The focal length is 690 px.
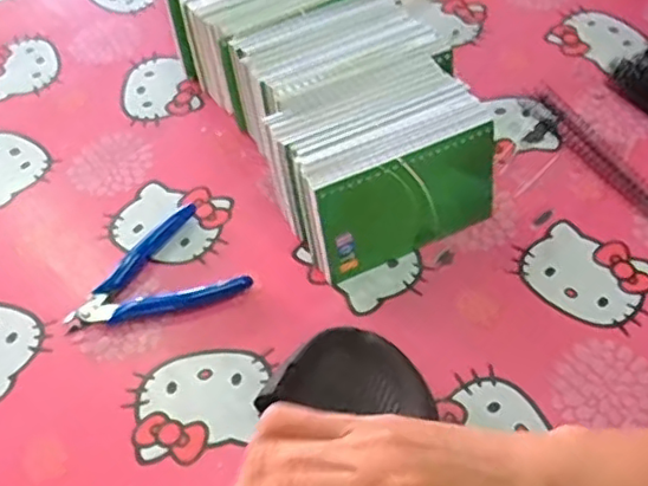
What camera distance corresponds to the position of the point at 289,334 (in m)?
0.452

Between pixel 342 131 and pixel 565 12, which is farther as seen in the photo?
pixel 565 12

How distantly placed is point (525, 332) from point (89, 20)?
0.495 metres

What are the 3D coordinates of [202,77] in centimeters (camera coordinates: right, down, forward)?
(-10.2, -14.0, 58.0)

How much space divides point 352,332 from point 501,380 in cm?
9.6

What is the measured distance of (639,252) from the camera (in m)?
0.482

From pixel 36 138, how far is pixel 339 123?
10.66 inches

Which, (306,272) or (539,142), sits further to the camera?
(539,142)

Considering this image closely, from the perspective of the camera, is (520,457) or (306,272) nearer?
(520,457)

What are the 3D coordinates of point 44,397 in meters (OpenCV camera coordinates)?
(-0.174, 0.096, 0.422)

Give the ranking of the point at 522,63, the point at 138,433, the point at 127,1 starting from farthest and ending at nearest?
the point at 127,1, the point at 522,63, the point at 138,433

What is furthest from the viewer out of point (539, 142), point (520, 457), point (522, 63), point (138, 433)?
point (522, 63)

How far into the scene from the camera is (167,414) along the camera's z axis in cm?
41.5

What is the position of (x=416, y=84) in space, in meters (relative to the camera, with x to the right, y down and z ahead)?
(0.064, -0.109, 0.478)

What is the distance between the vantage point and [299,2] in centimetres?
53.2

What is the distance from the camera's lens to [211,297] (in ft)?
1.521

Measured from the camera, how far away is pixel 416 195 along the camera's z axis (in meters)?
0.460

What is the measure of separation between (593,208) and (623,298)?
0.077 meters

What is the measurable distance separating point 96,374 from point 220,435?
9.2 centimetres

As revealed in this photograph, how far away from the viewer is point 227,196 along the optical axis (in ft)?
1.701

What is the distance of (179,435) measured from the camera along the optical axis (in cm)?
40.7

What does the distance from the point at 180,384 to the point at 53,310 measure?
10.8 cm

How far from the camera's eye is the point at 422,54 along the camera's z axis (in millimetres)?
492
